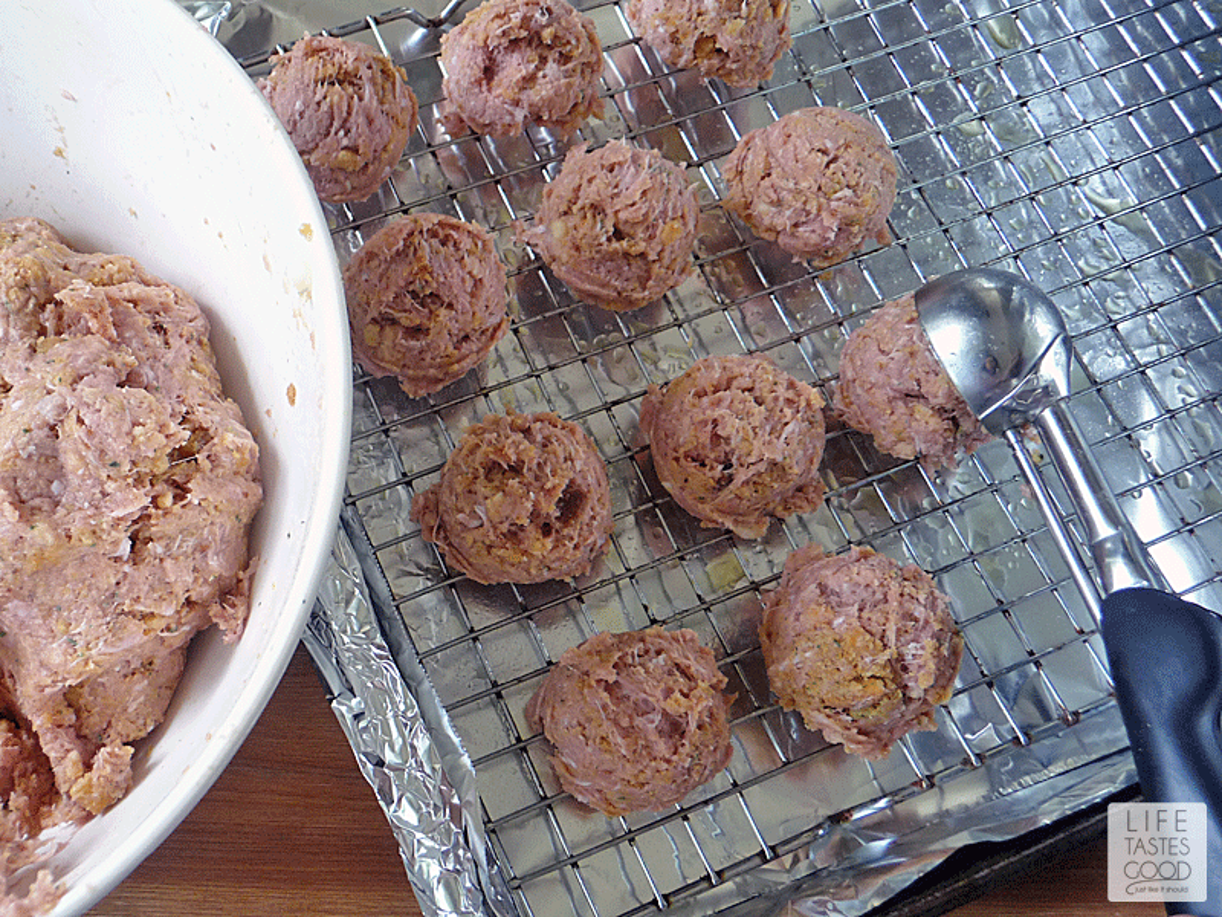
what is distance between the surface at (1068, 9) and the raw meatball at (634, 719)
Measure in mm. No need to be exact. Spell it out.
Two hundred twenty-one millimetres.
distance from camera to the uncooked meatball at (859, 647), in mm? No need to be exact. Spell it out.
Three hundred twelve millimetres.
Work out how much farther the surface at (1068, 9) lies from the camera than the raw meatball at (634, 719) does. Measure in mm. No need to be exact. Spell it out.
Eighty-one millimetres.
Which is nearer to the camera, would you say: the surface at (1204, 691) or the surface at (738, 176)?
The surface at (1204, 691).
Estimate depth: the surface at (872, 767). Measure in mm. No need to be exact. Spell it out.
Three hundred twenty-six millimetres.
Between the uncooked meatball at (859, 647) and the surface at (1204, 691), how far is it, in mm? No need to be exact. Spell it out.
Sixty-eight millimetres.
